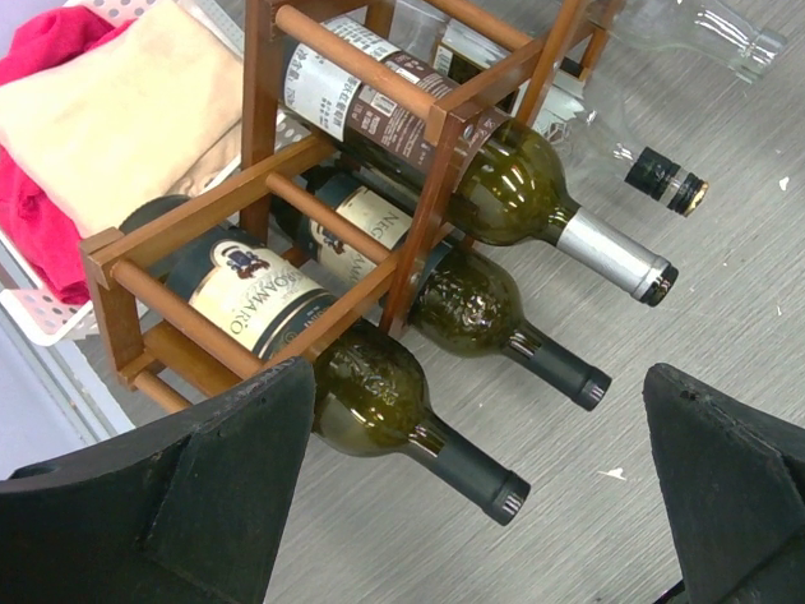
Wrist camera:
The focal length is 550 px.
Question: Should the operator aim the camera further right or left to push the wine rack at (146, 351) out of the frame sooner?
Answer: right

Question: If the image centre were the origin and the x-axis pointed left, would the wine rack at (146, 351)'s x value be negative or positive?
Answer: positive

